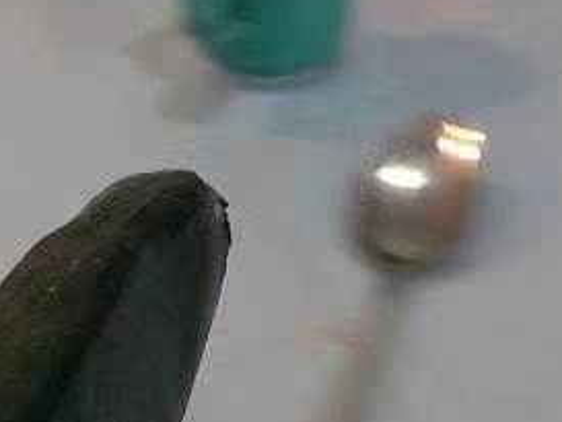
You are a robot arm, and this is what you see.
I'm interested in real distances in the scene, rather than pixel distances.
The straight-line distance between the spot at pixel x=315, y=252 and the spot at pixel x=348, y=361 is 49 millimetres.
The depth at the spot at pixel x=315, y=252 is 266 millimetres.
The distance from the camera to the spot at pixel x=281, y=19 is 335 millimetres.
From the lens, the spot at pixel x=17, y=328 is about 70 millimetres away.
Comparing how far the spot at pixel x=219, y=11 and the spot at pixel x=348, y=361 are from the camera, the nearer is the spot at pixel x=348, y=361.
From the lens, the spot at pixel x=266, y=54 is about 345 millimetres away.
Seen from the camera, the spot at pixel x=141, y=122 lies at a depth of 343 millimetres.
